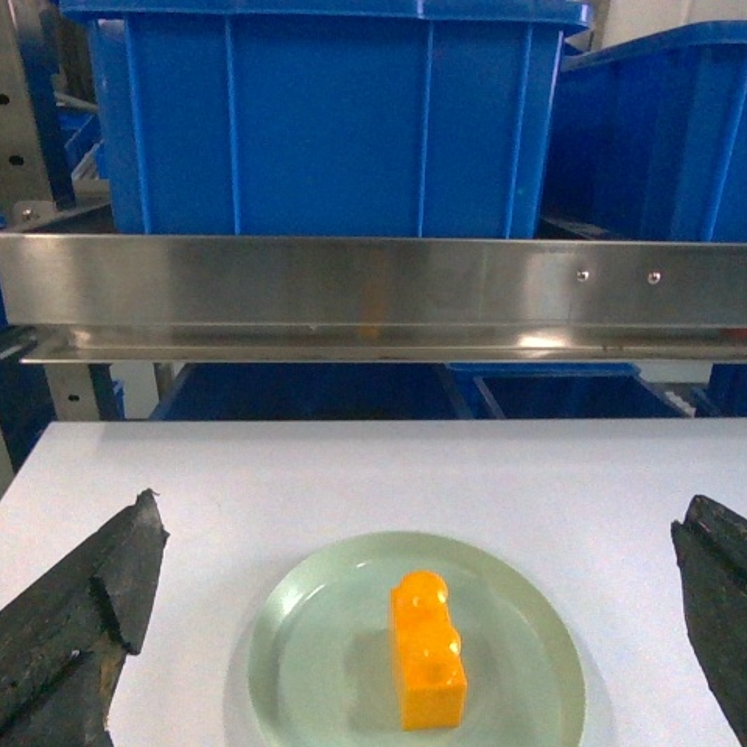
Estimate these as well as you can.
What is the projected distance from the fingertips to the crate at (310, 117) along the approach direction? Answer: 0.394 m.
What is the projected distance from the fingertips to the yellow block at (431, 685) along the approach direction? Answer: 0.115 m.
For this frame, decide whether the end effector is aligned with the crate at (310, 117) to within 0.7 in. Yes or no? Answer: no
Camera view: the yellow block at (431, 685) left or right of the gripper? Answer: I'm going with right.
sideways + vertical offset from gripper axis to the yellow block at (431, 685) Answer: Go 0.029 m right and 0.213 m down.
